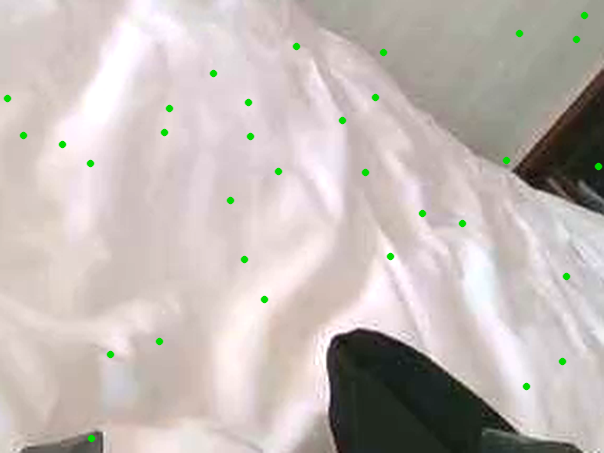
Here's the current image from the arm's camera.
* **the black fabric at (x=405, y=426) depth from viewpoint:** 9.9 inches.
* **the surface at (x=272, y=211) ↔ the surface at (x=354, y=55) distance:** 34.7 inches.
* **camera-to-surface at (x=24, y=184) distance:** 13.0 inches.
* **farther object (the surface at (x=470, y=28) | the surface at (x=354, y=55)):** The surface at (x=470, y=28).
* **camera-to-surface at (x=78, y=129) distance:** 15.8 inches.
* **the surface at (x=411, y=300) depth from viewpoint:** 19.4 inches.
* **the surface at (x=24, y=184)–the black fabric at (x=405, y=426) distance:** 7.1 inches.
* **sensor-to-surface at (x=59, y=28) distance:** 19.4 inches.
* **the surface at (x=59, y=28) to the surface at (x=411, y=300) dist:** 10.4 inches.
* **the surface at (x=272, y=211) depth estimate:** 18.8 inches.
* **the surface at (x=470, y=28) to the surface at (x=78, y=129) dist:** 127.8 inches.
